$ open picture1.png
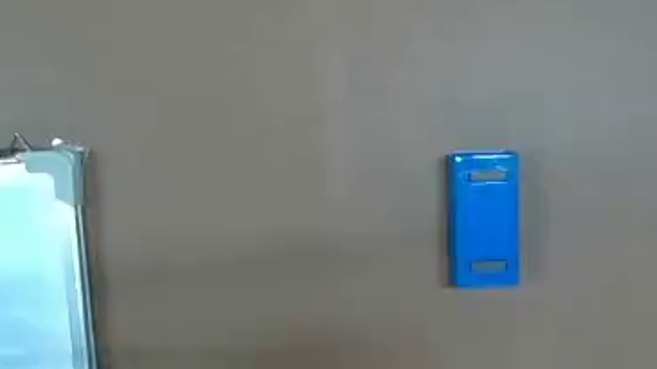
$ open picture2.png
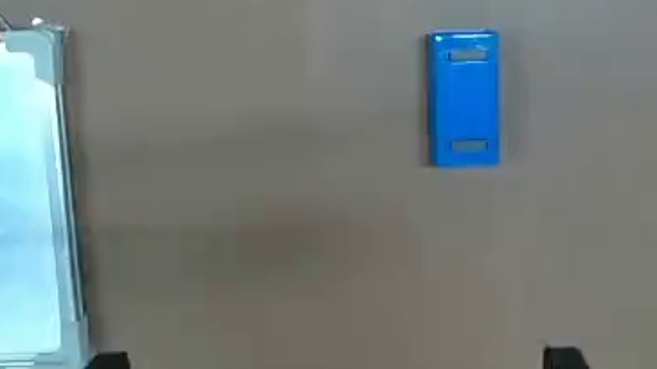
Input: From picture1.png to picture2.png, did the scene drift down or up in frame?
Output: up
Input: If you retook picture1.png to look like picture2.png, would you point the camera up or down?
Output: down
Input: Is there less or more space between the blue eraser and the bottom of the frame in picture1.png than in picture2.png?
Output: less
